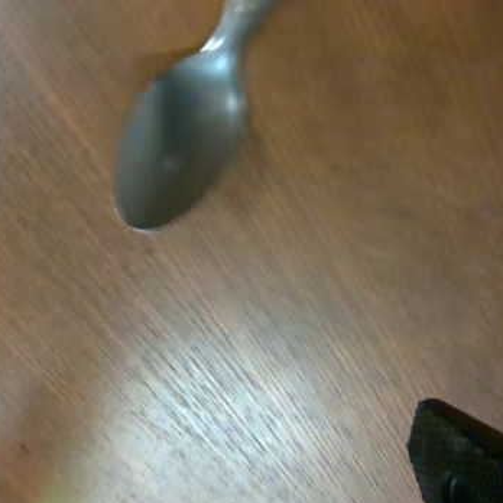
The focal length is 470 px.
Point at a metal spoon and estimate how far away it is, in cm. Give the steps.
Pixel: (185, 125)
Edge pixels: (149, 87), (242, 133)
Size in the image = √((242 − 149)² + (133 − 87)²) = 104 px
Actual size ≈ 2.7 cm
Depth = focal length × actual size / size in the image = 470 × 2.7 / 104 = 12.2 cm
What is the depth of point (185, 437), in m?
0.182
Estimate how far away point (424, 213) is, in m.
0.123
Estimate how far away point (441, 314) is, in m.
0.136
